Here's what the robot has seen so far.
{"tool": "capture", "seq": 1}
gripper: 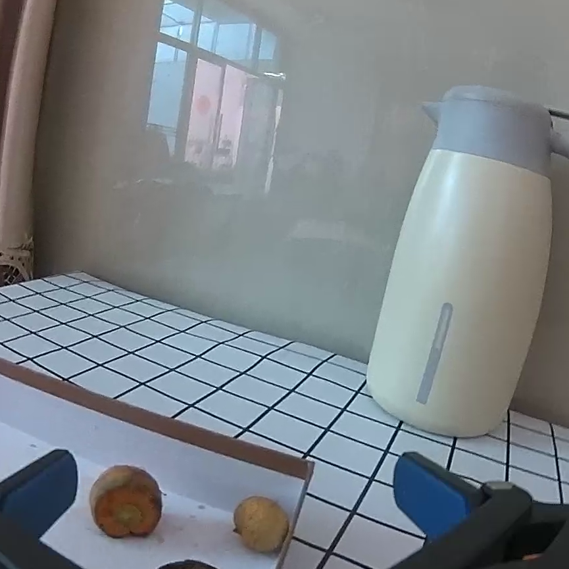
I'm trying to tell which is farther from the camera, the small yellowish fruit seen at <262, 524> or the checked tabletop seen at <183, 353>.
Between the checked tabletop seen at <183, 353> and the small yellowish fruit seen at <262, 524>, the one that lies farther from the camera is the checked tabletop.
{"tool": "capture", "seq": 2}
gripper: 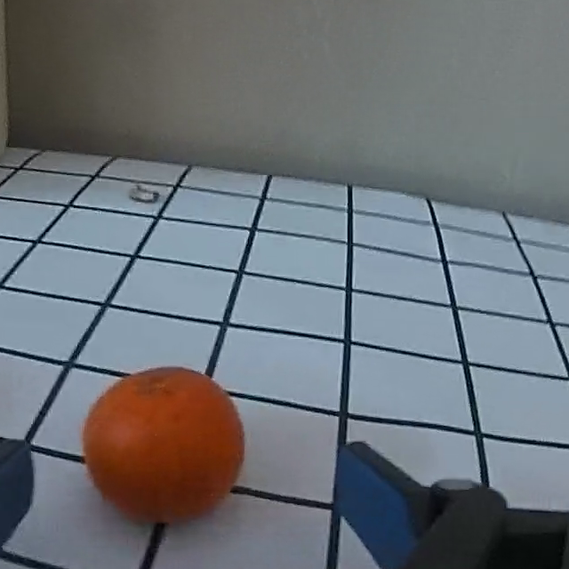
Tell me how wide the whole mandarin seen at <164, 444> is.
The real width of the whole mandarin seen at <164, 444> is roughly 4 cm.
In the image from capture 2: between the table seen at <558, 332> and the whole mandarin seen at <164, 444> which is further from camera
Looking at the table seen at <558, 332> and the whole mandarin seen at <164, 444>, the one further back is the table.
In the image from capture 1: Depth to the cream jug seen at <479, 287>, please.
The distance from the camera to the cream jug seen at <479, 287> comes out to 33 cm.
